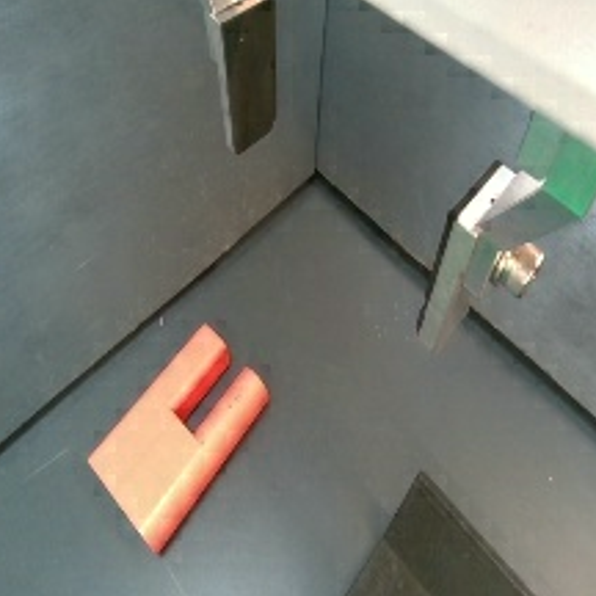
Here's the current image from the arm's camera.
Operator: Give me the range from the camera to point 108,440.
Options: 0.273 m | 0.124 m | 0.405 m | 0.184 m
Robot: 0.273 m
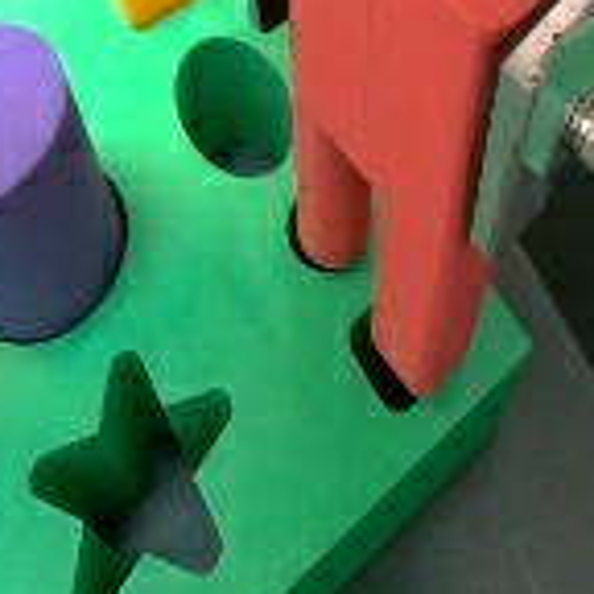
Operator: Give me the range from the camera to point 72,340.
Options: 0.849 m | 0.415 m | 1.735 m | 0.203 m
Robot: 0.203 m
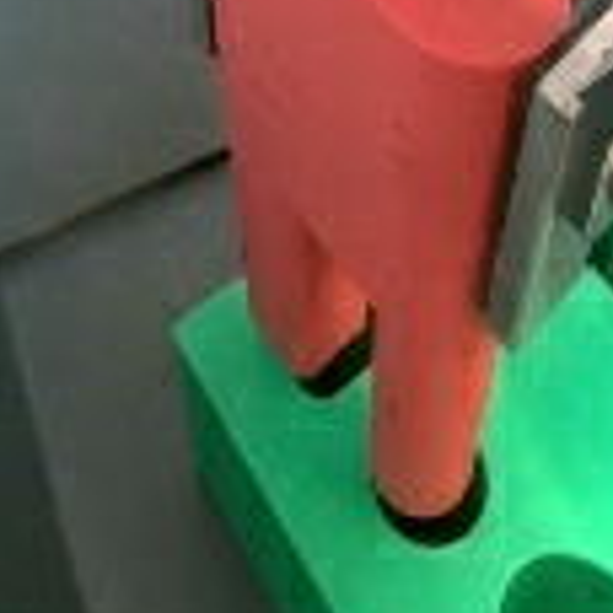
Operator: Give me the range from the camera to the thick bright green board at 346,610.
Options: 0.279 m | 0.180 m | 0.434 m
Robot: 0.180 m
